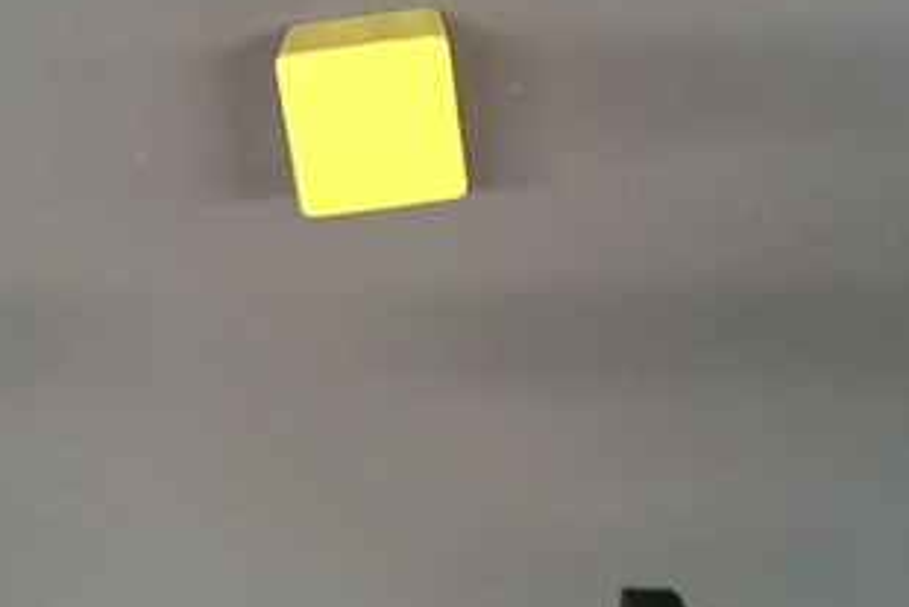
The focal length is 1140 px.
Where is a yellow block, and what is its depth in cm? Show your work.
Pixel: (367, 83)
Edges: (287, 124), (455, 100)
Span in the image = sqrt((455 - 287)^2 + (124 - 100)^2) = 170 px
True span: about 4.8 cm
Distance from the camera = focal length * true span / span in the image = 1140 * 4.8 / 170 = 32.2 cm
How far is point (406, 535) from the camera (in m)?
0.428
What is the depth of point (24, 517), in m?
0.427
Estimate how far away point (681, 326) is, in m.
0.399
